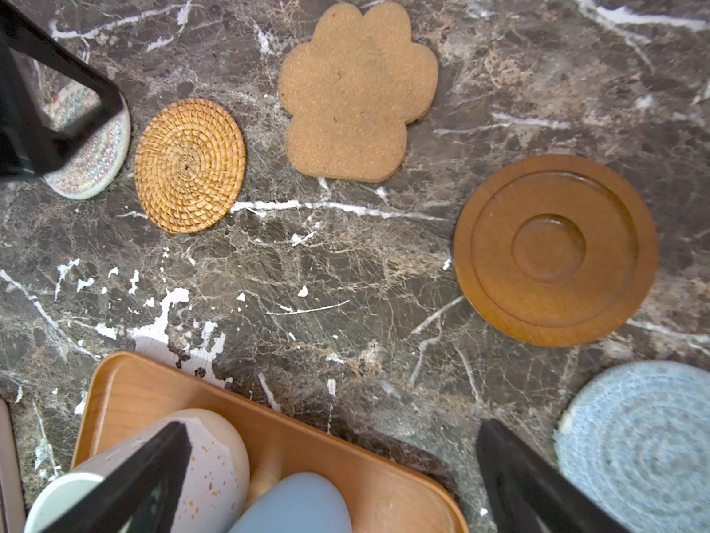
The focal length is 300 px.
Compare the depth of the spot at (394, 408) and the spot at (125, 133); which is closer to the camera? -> spot at (394, 408)
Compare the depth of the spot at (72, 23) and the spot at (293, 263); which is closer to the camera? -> spot at (293, 263)
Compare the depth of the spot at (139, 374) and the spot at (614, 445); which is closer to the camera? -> spot at (614, 445)
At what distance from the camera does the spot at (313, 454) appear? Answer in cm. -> 21.5
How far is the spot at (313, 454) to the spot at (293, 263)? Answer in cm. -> 13.1
